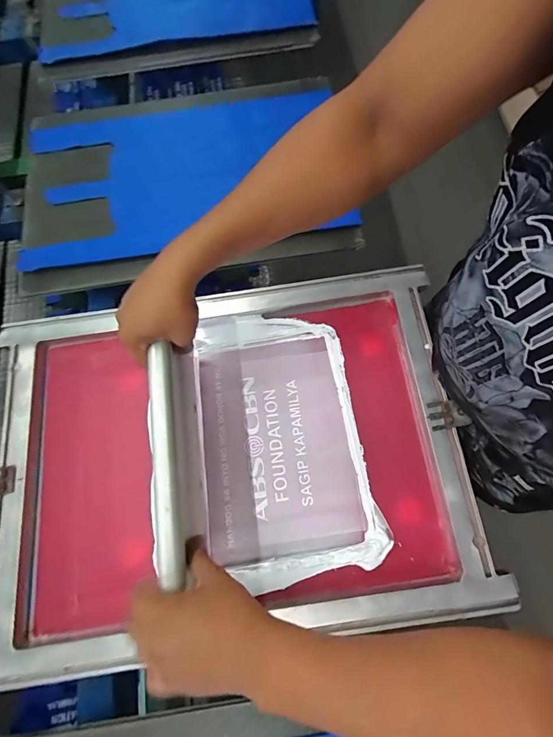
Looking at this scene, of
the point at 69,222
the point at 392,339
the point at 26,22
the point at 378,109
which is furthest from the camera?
the point at 26,22

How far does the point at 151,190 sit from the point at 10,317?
3.797 feet

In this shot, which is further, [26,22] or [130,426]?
[26,22]

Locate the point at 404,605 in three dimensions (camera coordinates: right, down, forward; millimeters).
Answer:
(158, 287, 442)

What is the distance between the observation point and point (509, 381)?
292mm

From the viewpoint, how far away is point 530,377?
0.27 meters

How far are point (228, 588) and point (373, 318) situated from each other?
42.0 cm

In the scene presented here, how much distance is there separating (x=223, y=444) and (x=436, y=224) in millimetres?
854

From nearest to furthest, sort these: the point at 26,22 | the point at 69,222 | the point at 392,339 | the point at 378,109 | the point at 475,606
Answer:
the point at 378,109 < the point at 475,606 < the point at 392,339 < the point at 69,222 < the point at 26,22

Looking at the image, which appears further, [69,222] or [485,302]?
[69,222]

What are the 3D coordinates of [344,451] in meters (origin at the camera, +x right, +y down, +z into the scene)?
(0.101, 0.120, 0.527)

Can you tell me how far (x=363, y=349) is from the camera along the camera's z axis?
0.57 metres

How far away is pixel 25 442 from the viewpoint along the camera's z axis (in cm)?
54.4

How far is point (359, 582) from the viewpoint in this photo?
18.69 inches

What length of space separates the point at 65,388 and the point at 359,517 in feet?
1.55

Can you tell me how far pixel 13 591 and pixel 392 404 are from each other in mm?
567

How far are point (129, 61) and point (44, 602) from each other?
98.5cm

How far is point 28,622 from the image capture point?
19.16 inches

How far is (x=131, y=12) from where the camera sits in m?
0.81

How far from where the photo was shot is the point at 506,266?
0.26 meters

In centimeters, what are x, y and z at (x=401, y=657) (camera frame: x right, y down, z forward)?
(8.8, 20.0, 25.4)

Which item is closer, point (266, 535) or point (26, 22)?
point (266, 535)

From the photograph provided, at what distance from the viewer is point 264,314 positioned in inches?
23.03
